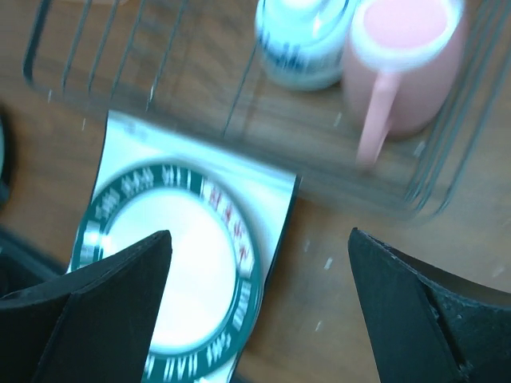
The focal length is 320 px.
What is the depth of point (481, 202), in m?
0.270
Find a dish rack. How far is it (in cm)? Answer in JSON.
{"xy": [174, 63], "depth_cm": 38.9}
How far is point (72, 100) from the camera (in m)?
0.447
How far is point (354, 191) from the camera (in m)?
0.308
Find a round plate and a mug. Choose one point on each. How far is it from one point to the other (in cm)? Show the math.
Round plate: at (210, 306), depth: about 28.2 cm
Mug: at (405, 44), depth: about 17.7 cm
Gap across the image: about 22.6 cm
Depth gap = 28.2 - 17.7 = 10.5 cm
Straight-line distance = sqrt(gap across the image^2 + depth gap^2) = sqrt(22.6^2 + 10.5^2) = 24.9 cm
